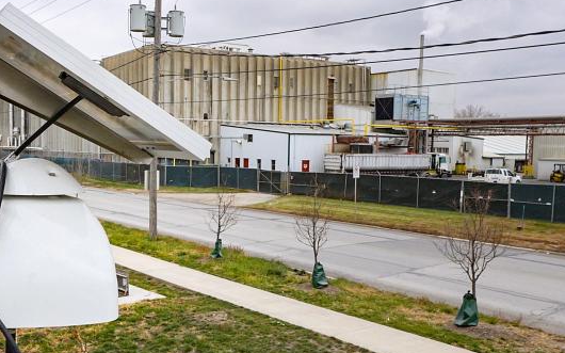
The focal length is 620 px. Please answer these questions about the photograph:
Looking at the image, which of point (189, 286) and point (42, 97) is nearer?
point (42, 97)

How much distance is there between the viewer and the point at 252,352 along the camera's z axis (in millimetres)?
8622

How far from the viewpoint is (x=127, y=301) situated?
446 inches

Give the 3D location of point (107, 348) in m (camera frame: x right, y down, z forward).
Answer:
(-2.46, 2.42, 8.78)

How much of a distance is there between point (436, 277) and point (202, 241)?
8068 mm

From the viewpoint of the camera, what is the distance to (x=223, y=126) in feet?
173

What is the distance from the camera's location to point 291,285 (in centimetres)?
1342

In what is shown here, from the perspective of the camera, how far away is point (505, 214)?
26.9 m

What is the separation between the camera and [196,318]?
34.2ft

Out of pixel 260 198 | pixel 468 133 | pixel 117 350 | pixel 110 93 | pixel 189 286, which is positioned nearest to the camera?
pixel 110 93

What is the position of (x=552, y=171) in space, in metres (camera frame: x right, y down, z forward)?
(26.19, -0.53, 58.51)

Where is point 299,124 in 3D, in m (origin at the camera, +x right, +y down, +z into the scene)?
(1.54, -4.68, 55.94)

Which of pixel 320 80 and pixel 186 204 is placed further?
pixel 320 80

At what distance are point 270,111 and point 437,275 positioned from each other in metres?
46.7

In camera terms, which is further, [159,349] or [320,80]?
[320,80]

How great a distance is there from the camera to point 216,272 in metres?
14.5

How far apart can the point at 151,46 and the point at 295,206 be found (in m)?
13.5

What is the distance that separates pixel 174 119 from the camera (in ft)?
8.12

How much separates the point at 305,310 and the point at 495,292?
16.0 feet

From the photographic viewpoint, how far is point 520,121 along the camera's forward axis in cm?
4128

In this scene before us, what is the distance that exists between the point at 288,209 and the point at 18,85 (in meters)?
28.0

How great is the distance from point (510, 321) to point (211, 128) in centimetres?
4680

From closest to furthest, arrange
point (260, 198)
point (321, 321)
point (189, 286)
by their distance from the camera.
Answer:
point (321, 321), point (189, 286), point (260, 198)
